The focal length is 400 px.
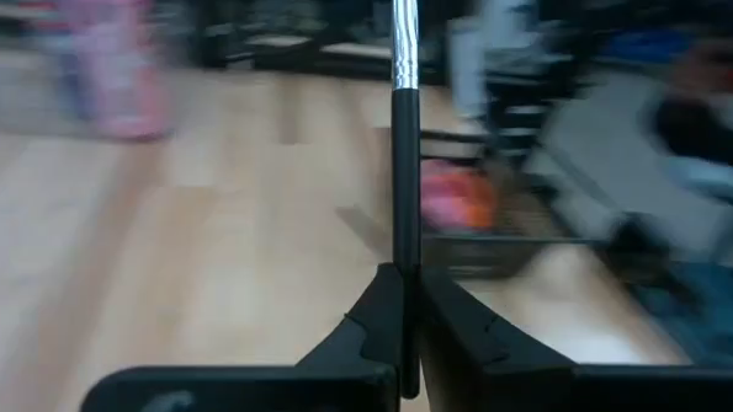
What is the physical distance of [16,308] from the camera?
0.735ft

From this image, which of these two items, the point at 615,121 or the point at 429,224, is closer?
the point at 429,224

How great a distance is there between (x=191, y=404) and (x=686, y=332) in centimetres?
35.4

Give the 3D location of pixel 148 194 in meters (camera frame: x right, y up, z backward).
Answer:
(-0.174, 0.009, -0.322)

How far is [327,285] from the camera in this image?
27.4cm

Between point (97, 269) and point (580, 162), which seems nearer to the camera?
point (97, 269)

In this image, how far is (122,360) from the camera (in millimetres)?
209

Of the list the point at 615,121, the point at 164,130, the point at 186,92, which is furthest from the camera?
the point at 615,121

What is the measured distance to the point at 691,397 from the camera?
0.113 feet

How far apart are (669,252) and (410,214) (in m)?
0.28

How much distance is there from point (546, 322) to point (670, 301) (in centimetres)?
10.1

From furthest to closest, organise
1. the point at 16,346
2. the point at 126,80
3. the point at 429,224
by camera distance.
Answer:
the point at 126,80 > the point at 429,224 > the point at 16,346

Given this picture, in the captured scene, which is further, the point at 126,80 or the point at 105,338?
the point at 126,80

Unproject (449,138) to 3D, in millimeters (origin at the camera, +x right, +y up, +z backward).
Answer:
(79, 64, -378)

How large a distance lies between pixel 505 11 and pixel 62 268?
2.108ft

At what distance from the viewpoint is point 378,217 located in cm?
34.6

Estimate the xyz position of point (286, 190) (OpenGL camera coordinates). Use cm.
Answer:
(-7.1, 1.4, -35.7)

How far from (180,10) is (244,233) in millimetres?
378

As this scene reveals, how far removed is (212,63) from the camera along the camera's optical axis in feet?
1.83

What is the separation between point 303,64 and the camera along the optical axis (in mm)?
597

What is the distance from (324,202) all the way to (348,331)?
0.29m

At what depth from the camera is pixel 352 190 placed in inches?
14.71

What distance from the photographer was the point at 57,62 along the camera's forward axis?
1.156 feet
